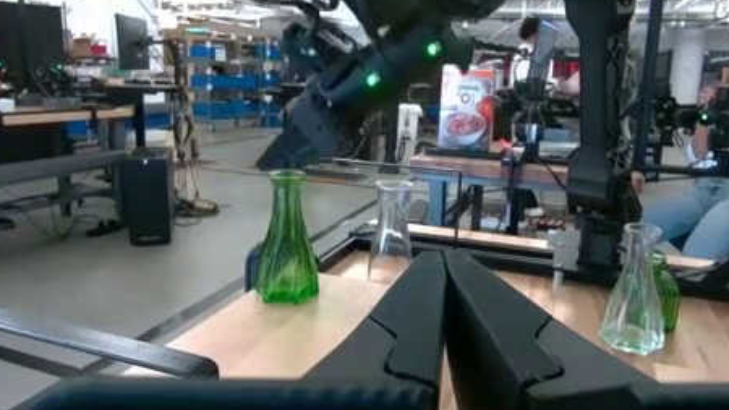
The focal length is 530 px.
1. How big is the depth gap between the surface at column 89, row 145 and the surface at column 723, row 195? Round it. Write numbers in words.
Two hundred nine centimetres.
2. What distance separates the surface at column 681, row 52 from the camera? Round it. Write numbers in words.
Four hundred thirty-six centimetres.
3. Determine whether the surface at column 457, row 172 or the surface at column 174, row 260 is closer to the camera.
The surface at column 457, row 172.
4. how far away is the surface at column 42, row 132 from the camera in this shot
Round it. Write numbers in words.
Three hundred sixty-two centimetres.
